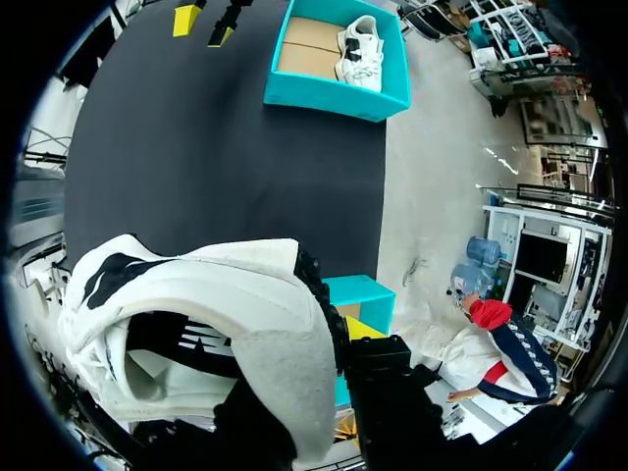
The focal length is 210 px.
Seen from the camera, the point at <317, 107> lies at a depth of 0.41 m.
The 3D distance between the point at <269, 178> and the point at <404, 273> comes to 1.52 m.
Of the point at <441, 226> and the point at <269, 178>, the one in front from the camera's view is the point at <269, 178>.
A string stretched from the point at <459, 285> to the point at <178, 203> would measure 2.35 m.
